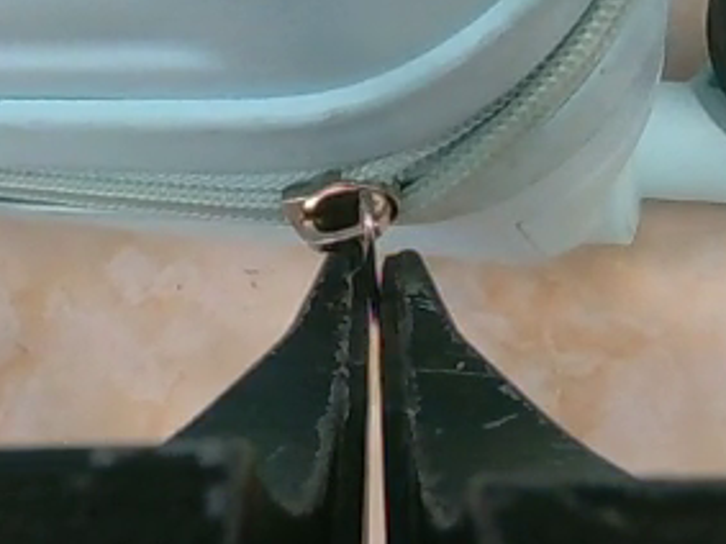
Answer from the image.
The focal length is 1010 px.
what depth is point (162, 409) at The camera is 273 millimetres from point (162, 409).
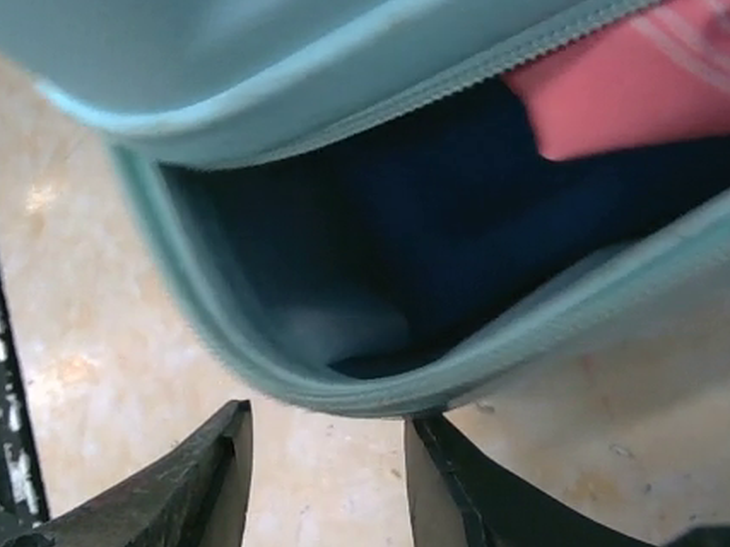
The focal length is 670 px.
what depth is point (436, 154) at The camera is 162 millimetres from point (436, 154).
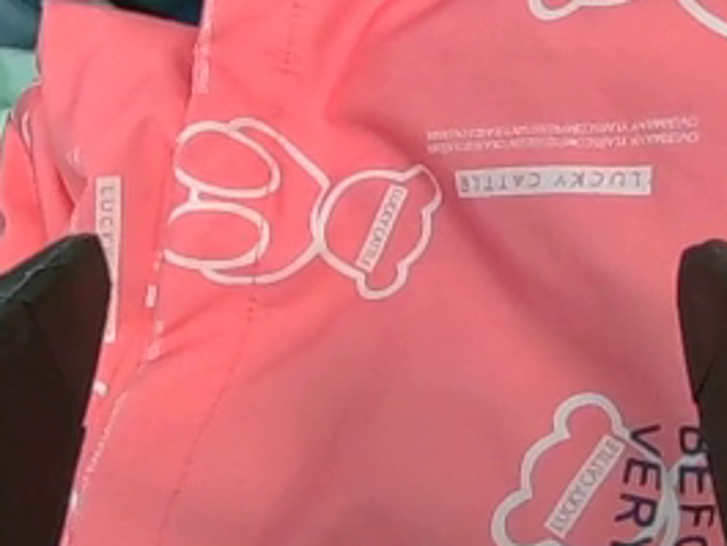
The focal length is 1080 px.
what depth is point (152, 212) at The camera is 241 millimetres from point (152, 212).
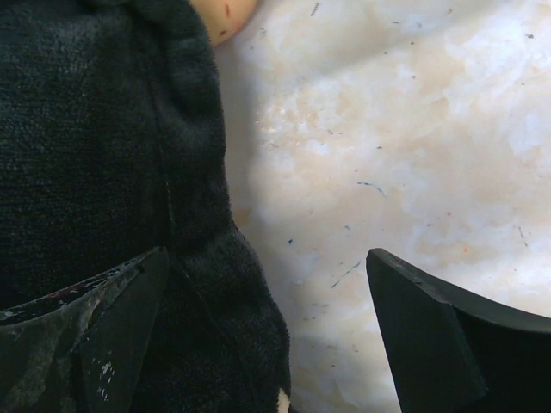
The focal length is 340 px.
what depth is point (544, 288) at The camera is 187 millimetres from point (544, 288).
